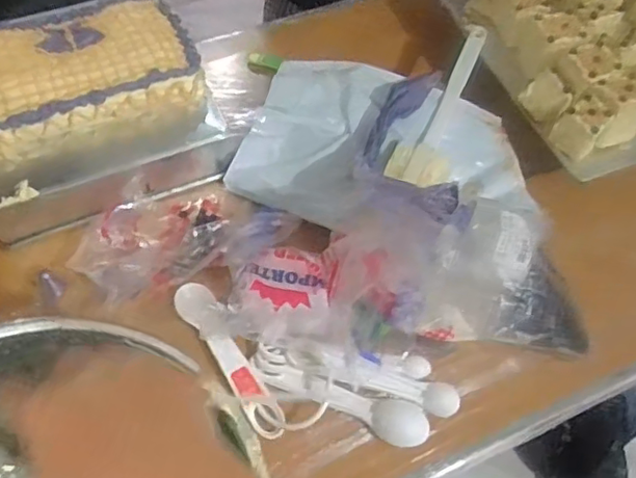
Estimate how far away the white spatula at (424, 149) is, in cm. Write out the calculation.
Edge pixels: (486, 29), (404, 180)
True size across the view ≈ 15.1 cm
Size in the image = √((486 − 404)² + (180 − 29)²) = 172 px
Focal length ≈ 640 px
Depth = focal length × true size ÷ size in the image = 640 × 15.1 ÷ 172 = 56.2 cm
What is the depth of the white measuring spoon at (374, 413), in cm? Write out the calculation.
Edge pixels: (260, 380), (430, 432)
True size across the view ≈ 12.9 cm
Size in the image = √((430 − 260)² + (432 − 380)²) = 178 px
Depth = focal length × true size ÷ size in the image = 640 × 12.9 ÷ 178 = 46.4 cm
